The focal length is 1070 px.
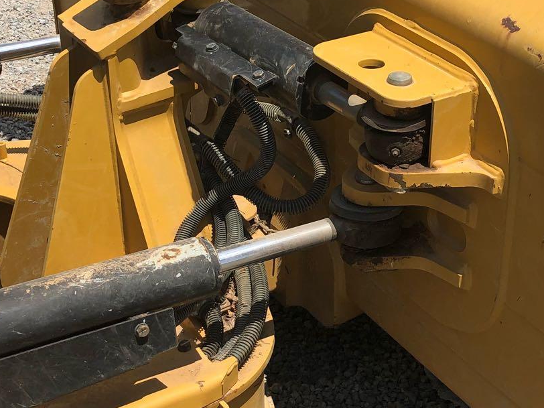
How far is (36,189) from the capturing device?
8.00ft

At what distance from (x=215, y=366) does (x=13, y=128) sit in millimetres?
2580

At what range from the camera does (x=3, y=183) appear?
10.1 ft

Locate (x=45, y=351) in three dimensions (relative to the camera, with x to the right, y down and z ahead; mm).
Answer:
(-401, 263, 1985)

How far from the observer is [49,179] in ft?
7.94

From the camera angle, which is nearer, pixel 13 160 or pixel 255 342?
pixel 255 342

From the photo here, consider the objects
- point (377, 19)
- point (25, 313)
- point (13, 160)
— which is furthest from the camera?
point (13, 160)

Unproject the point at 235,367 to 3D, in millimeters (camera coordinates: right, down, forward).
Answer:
(-74, 344, 2292)

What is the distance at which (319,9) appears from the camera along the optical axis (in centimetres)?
262

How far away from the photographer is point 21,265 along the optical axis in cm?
249

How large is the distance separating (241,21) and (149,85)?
0.82ft

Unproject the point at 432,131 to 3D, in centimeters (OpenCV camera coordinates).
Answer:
(31, -14, 209)

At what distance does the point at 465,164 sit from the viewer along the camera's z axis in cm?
216

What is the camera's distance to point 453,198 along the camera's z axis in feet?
7.50

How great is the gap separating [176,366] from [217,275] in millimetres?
347

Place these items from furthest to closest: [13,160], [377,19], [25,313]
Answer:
1. [13,160]
2. [377,19]
3. [25,313]

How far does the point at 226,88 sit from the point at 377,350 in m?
1.14

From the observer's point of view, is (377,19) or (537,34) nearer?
(537,34)

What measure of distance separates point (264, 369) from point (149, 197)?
1.52ft

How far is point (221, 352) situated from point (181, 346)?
3.3 inches

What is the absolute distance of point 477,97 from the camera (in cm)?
213

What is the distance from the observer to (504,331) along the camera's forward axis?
7.68 feet

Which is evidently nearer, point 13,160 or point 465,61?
point 465,61
